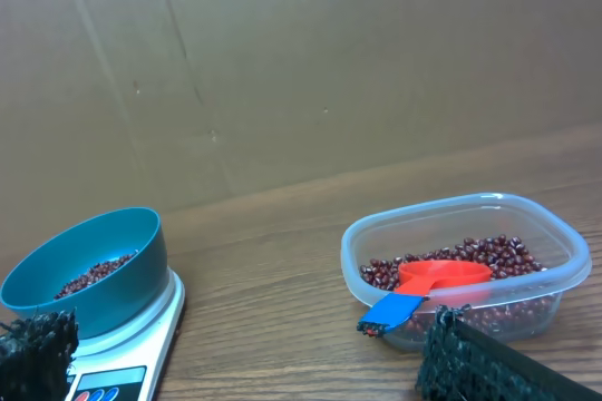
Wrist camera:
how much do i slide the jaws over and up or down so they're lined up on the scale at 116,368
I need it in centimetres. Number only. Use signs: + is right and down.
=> (-12.5, +20.4)
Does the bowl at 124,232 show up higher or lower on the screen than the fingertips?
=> Higher
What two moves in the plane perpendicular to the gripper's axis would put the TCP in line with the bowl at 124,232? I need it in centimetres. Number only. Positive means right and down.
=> (-16.2, +15.2)
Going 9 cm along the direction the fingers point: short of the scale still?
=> Yes
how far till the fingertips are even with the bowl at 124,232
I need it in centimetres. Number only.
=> 31.6
